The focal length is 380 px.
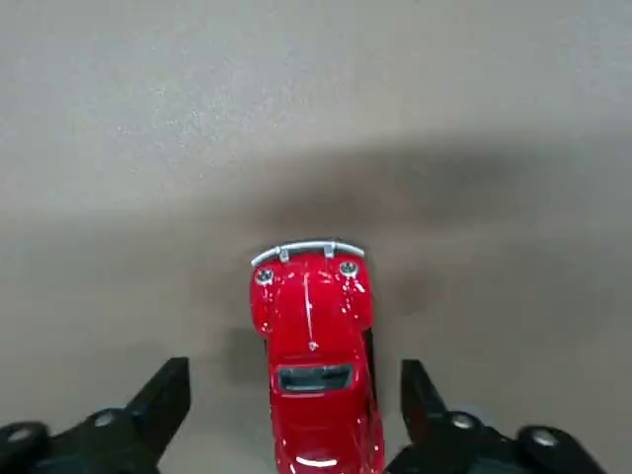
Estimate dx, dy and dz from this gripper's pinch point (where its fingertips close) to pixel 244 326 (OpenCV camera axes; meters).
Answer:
(-0.023, -0.015, 0.006)

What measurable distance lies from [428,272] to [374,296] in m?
0.02

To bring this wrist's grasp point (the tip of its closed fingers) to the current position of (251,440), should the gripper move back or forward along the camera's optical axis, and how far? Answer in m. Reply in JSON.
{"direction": "forward", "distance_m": 0.020}

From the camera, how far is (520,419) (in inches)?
6.64

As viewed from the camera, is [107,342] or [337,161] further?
[107,342]

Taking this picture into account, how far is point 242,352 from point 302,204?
0.07m

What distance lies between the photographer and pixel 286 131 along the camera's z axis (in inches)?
5.59

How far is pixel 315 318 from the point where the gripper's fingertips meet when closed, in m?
0.03

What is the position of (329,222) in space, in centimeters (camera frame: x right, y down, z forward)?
(0.5, -0.8, 15.0)

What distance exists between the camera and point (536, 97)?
13.6 centimetres

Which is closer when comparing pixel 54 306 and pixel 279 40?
pixel 279 40

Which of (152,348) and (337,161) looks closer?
(337,161)

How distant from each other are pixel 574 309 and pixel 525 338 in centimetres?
2.2

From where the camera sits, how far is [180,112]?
14.1 centimetres

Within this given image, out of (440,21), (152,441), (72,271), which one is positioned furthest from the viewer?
(72,271)

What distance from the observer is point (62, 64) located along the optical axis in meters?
0.14

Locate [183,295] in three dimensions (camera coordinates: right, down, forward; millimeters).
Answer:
(-56, 22, 159)

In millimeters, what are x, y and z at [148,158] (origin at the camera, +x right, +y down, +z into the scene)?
(-65, -32, 146)

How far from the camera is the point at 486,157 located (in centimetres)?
14.2

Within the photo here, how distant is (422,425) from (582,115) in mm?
121

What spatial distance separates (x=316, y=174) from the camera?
14.5cm

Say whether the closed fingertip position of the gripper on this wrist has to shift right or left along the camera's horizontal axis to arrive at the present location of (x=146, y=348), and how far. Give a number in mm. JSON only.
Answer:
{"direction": "left", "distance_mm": 66}

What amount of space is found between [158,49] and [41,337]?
0.13 m

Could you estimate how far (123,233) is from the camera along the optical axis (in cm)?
15.4

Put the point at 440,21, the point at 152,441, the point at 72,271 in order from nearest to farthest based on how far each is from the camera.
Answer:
the point at 152,441 < the point at 440,21 < the point at 72,271

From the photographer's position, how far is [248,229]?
0.497ft

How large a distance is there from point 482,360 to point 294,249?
0.306ft
